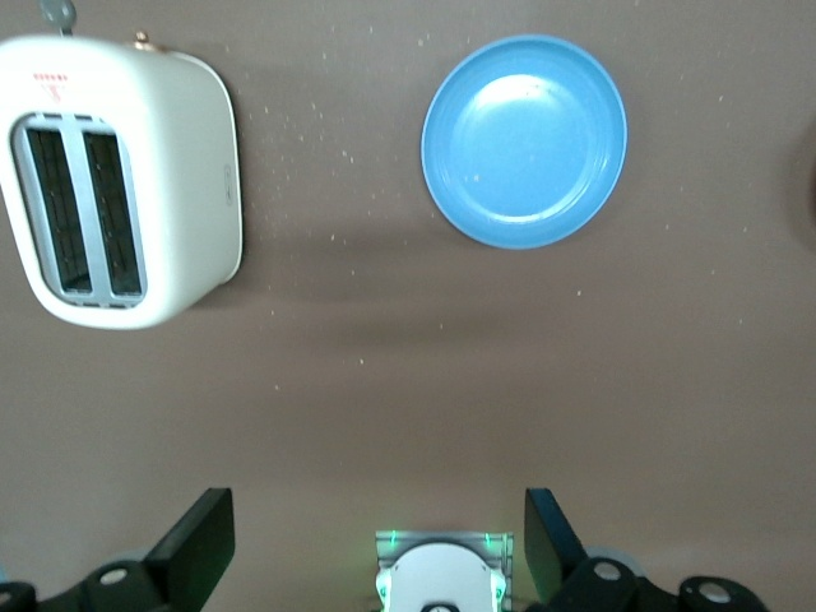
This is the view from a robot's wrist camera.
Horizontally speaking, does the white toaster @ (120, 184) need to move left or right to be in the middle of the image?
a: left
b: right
b
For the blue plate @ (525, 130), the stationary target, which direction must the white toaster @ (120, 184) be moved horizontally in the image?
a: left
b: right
b
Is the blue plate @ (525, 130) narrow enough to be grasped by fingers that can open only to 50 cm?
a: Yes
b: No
a
